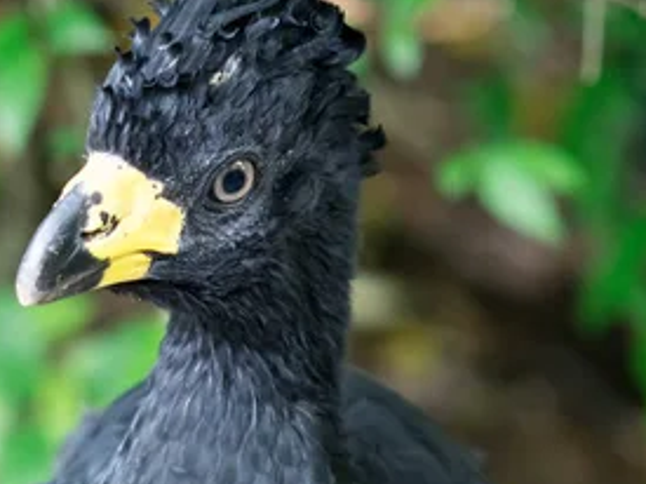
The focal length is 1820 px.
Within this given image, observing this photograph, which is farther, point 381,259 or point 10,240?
point 381,259

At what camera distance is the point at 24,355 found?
2.70 metres

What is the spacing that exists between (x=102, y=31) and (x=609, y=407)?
2128 millimetres

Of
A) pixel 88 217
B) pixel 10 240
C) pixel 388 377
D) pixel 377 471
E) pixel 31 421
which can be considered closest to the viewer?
pixel 88 217

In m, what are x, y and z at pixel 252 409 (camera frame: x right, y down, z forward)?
(-0.07, 0.16, 1.79)

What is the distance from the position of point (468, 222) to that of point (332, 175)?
2.97 meters

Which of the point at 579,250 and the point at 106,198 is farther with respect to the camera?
the point at 579,250

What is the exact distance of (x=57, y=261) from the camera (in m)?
1.61

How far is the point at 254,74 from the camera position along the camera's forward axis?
5.46 ft

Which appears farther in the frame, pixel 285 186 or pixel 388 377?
pixel 388 377

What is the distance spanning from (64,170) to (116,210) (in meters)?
1.61

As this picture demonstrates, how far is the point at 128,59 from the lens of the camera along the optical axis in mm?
1638

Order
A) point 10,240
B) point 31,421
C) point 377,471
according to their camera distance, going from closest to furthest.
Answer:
point 377,471 < point 31,421 < point 10,240

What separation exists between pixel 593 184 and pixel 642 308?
0.79ft

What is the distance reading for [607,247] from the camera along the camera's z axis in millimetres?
3186

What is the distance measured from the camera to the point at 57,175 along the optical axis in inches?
134

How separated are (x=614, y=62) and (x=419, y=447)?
3.95 ft

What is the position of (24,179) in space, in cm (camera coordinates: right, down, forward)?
(-55, -11, 340)

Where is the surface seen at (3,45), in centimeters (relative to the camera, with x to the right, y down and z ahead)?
(-44, -27, 258)

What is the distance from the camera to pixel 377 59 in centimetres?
362

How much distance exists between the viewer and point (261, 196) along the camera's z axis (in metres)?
1.71

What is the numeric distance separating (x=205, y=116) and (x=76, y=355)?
113cm

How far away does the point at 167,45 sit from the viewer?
162 cm
